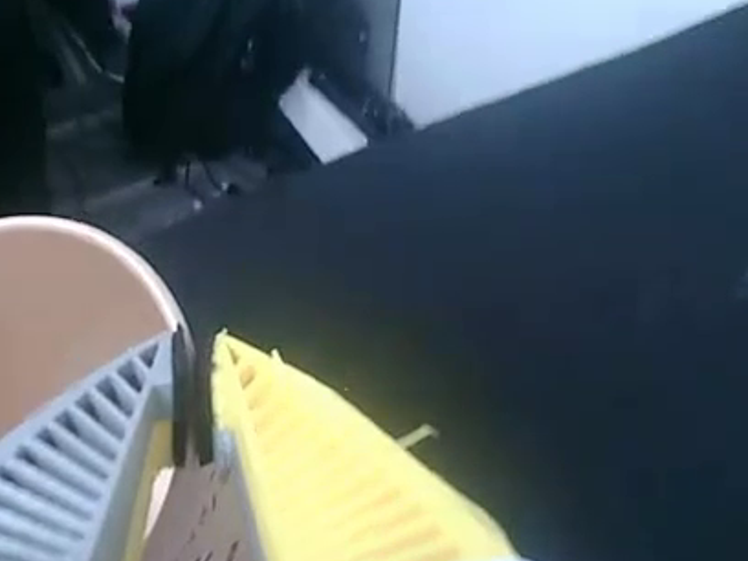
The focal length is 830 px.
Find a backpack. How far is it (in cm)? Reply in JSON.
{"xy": [215, 54], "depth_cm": 152.1}
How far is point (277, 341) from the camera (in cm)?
42.1
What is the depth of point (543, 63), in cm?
110.0
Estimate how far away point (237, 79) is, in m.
1.551
